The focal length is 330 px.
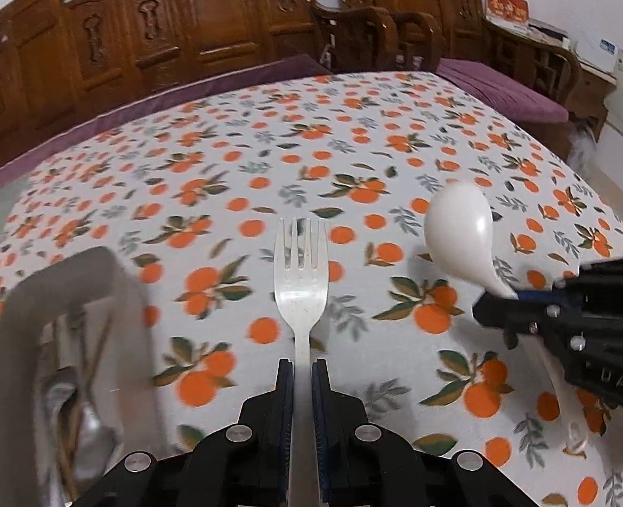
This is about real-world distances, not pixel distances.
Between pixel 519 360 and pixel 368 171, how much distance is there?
235 millimetres

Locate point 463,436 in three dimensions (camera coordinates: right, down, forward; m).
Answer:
(0.092, 0.106, 0.157)

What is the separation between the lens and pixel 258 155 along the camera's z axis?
370 mm

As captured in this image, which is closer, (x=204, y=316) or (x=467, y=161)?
(x=204, y=316)

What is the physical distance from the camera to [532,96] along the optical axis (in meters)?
0.842

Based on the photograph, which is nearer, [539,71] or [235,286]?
[235,286]

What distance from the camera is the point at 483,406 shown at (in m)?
0.168

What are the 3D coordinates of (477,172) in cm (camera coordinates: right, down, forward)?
(19.2, -9.8, 34.0)

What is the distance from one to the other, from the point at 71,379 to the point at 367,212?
285mm

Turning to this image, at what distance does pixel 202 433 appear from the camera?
16.6 centimetres

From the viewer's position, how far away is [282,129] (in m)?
0.414

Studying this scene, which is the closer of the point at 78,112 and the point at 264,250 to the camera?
the point at 264,250

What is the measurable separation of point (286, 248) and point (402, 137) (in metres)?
0.301

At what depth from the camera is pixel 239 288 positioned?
23.9 cm

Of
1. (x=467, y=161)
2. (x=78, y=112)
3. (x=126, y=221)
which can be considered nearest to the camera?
(x=126, y=221)

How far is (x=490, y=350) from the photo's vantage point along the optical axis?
7.65 inches

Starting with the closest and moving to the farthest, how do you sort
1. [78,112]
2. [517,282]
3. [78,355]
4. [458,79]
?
[78,355] < [517,282] < [458,79] < [78,112]

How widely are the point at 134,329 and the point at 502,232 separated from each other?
31.5 centimetres

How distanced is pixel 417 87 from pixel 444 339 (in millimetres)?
510

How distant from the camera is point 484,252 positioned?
0.155 meters

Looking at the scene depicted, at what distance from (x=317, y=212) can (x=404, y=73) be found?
504 mm

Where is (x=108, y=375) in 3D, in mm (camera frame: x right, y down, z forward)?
(-145, 83, 189)

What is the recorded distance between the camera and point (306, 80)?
1.839 ft
